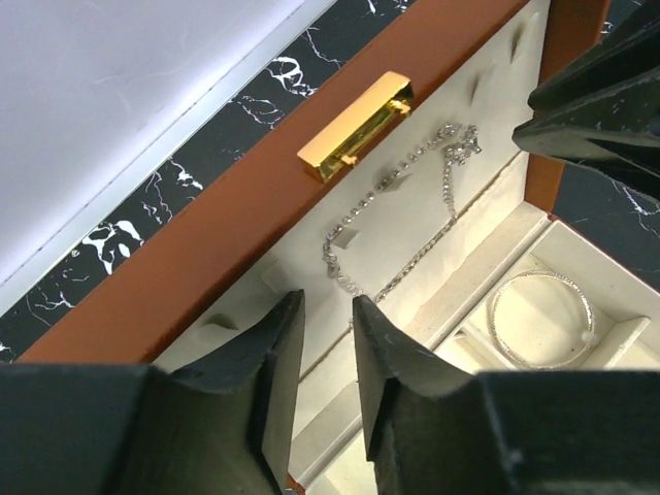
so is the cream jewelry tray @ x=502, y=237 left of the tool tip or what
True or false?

false

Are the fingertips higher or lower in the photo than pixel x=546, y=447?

higher

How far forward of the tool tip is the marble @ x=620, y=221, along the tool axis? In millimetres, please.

roughly 138 millimetres

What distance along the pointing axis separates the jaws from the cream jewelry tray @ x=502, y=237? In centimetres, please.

roughly 8.8 centimetres

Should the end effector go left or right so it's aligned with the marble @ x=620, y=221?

right

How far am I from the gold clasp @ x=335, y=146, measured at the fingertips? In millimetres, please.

roughly 70 millimetres

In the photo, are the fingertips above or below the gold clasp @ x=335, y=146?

below

